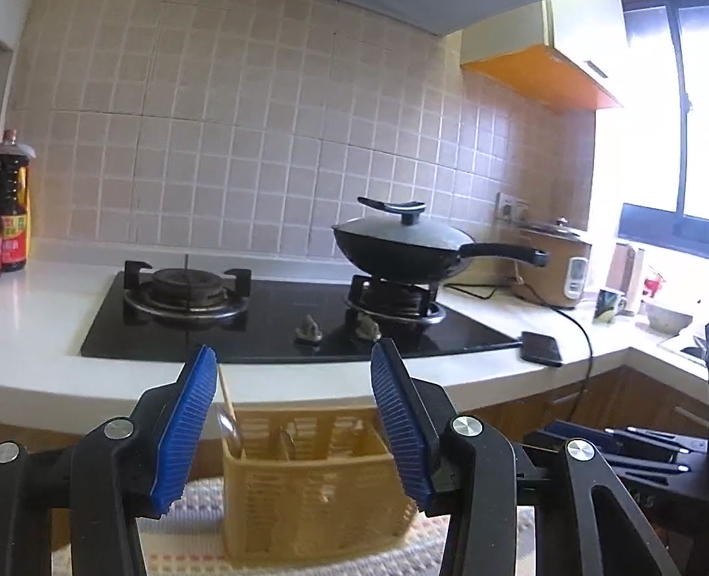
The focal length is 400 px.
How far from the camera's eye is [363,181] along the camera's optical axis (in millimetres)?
1041

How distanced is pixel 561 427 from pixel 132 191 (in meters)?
0.910

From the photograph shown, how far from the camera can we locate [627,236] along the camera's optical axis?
52.97 inches

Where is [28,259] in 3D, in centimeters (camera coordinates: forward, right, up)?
(67.4, -72.9, 4.9)

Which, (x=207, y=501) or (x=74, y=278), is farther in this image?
(x=74, y=278)

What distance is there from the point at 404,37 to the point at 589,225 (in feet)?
3.037

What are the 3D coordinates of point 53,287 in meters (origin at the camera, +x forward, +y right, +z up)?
(0.567, -0.539, -0.010)

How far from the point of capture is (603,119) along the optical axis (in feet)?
3.940

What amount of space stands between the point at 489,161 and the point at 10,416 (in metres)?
1.356

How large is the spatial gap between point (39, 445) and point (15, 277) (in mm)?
435

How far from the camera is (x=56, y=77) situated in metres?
0.622

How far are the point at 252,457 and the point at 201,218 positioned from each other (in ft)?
2.279

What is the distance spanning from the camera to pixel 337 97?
94.5cm

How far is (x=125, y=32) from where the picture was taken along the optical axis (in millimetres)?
665

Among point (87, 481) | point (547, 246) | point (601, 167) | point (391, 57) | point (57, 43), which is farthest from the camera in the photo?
point (601, 167)

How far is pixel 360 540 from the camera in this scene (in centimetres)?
32.4

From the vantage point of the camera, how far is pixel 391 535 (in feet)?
1.114

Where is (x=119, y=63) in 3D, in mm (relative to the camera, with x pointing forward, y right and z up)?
(685, -525, 513)

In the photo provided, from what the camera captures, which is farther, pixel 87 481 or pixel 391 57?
pixel 391 57

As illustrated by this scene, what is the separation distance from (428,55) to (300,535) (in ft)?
3.908

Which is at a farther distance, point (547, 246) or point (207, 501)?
point (547, 246)

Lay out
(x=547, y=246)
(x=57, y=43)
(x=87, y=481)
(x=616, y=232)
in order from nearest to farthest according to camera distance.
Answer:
(x=87, y=481), (x=57, y=43), (x=547, y=246), (x=616, y=232)

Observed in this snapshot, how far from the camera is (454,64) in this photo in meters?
1.074
